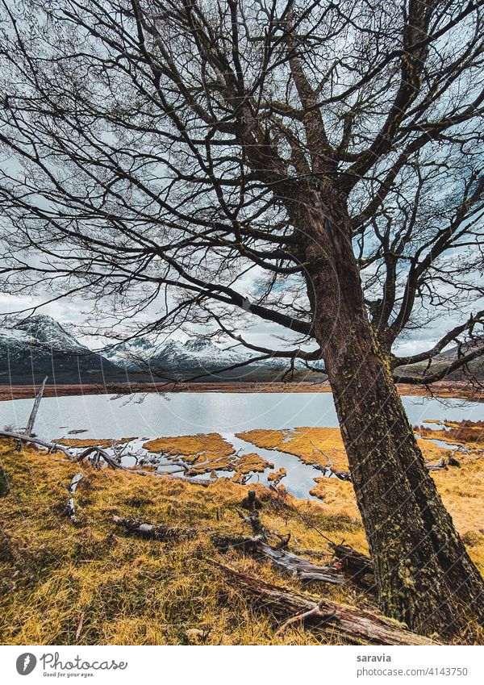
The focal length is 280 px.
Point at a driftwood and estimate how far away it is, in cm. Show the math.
Position in the image: (323, 614)
Endpoints: (211, 562), (437, 643)
Size in the image = √((437 − 211)² + (643 − 562)²) = 240 px
Real size ≈ 170.0 cm
Depth = focal length × real size ÷ size in the image = 280 × 170.0 ÷ 240 = 198.3 cm
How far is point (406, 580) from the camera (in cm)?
207.1
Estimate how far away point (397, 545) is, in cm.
211.5
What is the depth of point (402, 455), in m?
2.22
